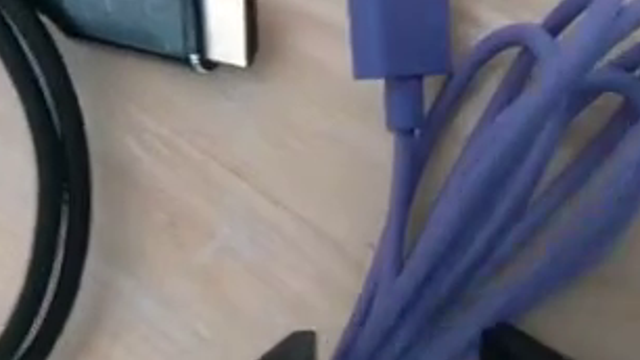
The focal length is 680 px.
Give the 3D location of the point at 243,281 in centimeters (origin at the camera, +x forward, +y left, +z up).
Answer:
(12.9, 1.5, -2.0)

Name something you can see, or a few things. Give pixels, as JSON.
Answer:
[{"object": "purple USB cable", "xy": [496, 256]}]

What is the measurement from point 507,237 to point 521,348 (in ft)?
0.05

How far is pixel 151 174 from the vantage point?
0.453ft

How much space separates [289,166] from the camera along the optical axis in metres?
0.12

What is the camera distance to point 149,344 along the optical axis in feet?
0.46

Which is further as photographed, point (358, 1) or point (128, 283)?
point (128, 283)

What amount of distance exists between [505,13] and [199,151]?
0.203 feet

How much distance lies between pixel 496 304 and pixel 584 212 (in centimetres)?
1.7

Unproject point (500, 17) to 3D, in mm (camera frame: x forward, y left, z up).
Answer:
(103, -27, 24)

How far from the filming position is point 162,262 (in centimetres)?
13.8

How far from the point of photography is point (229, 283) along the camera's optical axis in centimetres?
13.0

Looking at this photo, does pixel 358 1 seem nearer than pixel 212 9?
Yes

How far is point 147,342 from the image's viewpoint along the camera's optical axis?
0.14 m

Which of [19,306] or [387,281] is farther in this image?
[19,306]

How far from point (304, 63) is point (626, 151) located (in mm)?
57

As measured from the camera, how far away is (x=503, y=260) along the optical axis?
94 mm

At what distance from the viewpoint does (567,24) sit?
0.317 feet
